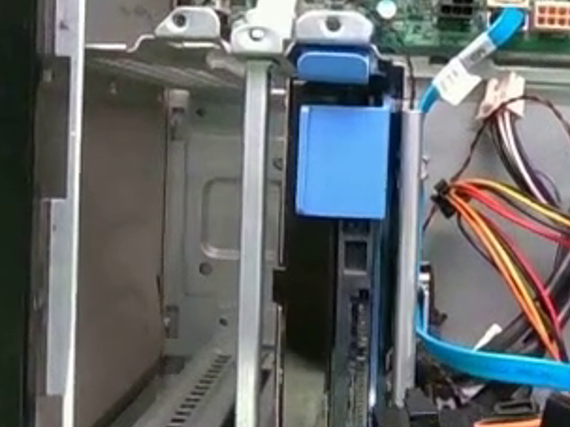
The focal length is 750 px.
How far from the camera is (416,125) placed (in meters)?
0.182

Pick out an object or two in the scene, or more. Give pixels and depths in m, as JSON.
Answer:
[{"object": "disk", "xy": [339, 254], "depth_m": 0.181}]

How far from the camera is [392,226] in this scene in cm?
18.9

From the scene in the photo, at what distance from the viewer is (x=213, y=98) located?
331 mm

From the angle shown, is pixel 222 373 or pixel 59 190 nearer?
pixel 59 190

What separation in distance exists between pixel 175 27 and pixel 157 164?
0.152 metres

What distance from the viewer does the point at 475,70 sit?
12.27 inches

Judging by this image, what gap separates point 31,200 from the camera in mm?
169

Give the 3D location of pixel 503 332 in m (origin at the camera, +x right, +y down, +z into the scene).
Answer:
(0.076, 0.041, 0.256)

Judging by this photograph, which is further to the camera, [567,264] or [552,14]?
[552,14]

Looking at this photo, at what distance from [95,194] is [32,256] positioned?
0.080 meters

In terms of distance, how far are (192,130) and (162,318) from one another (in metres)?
0.082

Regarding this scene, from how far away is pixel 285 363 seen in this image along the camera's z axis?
18.6 centimetres

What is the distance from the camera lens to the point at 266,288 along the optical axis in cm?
18.7

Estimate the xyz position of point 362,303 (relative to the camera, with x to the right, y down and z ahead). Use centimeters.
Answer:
(1.9, 2.2, 18.3)

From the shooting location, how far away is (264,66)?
0.581 feet

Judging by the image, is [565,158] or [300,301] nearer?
[300,301]
